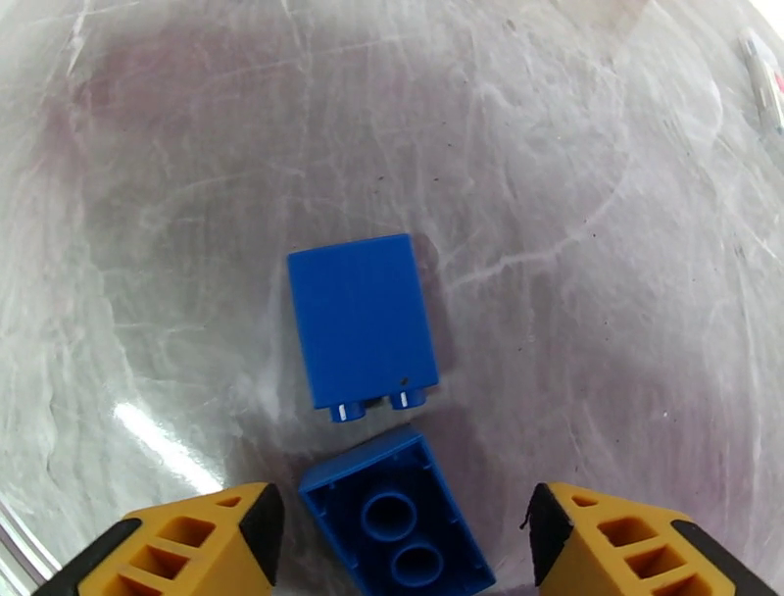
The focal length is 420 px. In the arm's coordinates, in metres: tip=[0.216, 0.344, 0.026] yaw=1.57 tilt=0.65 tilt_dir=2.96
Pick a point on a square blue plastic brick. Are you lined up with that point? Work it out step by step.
Square blue plastic brick: pixel (379, 499)
Going straight down, the gripper lands at: (410, 505)
Error right in the image ≈ -0.008 m
Error up in the image ≈ 0.001 m
Image right, in the arm's axes = (cos(yaw), sin(yaw)) = (cos(1.57), sin(1.57)) = (0.001, 1.000)
Image up, in the arm's axes = (-sin(yaw), cos(yaw)) = (-1.000, 0.001)
Move = error right × image right + error up × image up = -0.008 × (0.001, 1.000) + 0.001 × (-1.000, 0.001) = (-0.001, -0.008) m
New position = tip + move = (0.216, 0.344) + (-0.001, -0.008) = (0.215, 0.336) m
Length of the move = √((-0.001)² + (-0.008)²) = 0.008 m
Lined up (within 0.02 m)? 0.008 < 0.02, so yes
